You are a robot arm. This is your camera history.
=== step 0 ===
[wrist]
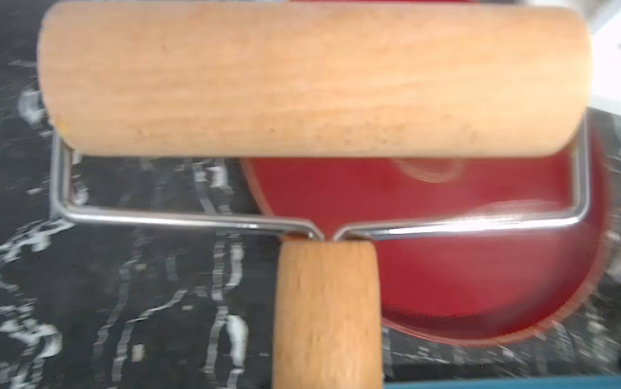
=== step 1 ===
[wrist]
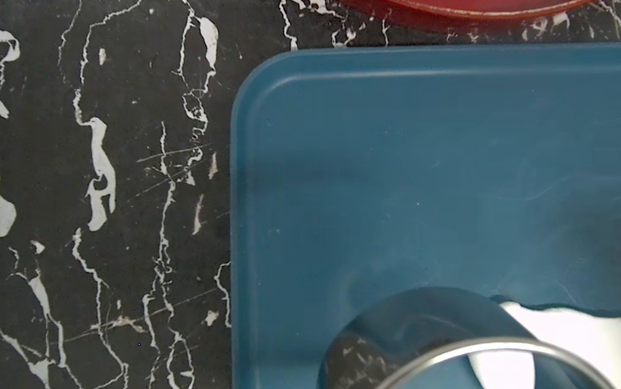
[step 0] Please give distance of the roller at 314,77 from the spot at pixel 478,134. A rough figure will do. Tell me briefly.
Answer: Estimated: 0.04 m.
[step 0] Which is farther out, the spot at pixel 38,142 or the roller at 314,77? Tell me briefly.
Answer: The farther one is the spot at pixel 38,142.
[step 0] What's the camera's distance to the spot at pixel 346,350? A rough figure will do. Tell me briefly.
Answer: It's roughly 0.08 m from the lens.
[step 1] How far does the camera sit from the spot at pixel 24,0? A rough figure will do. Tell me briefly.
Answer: The camera is 0.22 m from the spot at pixel 24,0.
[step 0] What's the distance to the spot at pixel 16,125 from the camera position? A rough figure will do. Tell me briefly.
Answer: Close to 0.27 m.
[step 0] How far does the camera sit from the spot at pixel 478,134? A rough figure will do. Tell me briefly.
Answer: Depth: 0.08 m.
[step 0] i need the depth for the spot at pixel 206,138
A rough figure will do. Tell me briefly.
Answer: It's about 0.08 m away.
